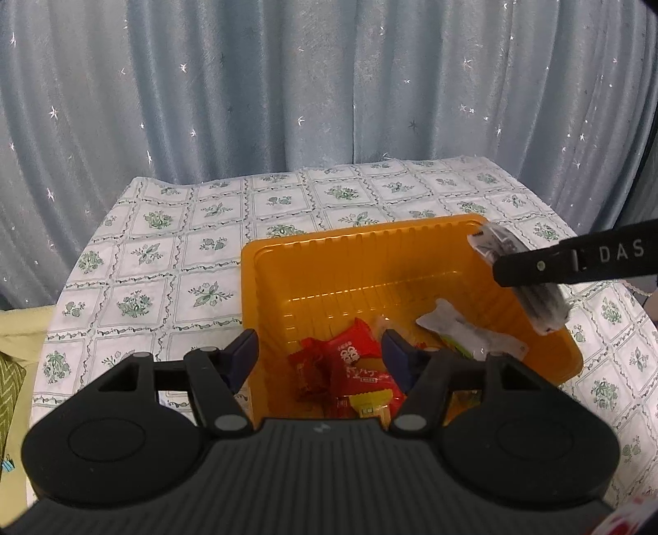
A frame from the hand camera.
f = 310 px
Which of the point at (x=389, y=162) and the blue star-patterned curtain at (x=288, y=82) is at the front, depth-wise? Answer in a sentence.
The point at (x=389, y=162) and the blue star-patterned curtain at (x=288, y=82) differ in depth, and the closer of them is the blue star-patterned curtain at (x=288, y=82).
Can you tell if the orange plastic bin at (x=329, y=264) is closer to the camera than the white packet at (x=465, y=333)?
No
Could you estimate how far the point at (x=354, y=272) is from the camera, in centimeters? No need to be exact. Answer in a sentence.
From where the picture was taken, the point at (x=354, y=272) is about 32 centimeters away.
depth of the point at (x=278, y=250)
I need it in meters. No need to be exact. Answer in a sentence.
From the lens, the point at (x=278, y=250) is about 0.29 meters away.
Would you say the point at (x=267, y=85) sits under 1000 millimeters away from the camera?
Yes
